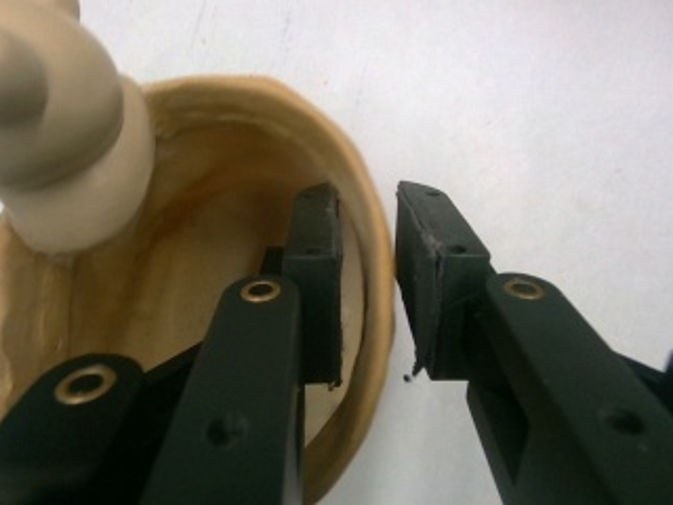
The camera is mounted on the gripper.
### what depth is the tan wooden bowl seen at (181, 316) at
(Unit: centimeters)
13.7

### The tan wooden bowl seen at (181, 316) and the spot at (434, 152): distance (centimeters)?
10.0

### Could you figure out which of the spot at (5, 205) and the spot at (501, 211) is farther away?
spot at (501, 211)

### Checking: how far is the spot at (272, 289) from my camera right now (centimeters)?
8.0

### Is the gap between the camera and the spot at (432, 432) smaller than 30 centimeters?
yes

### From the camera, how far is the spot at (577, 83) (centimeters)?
16.6

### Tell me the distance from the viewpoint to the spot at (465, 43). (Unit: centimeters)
17.2

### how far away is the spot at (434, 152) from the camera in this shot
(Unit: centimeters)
16.1

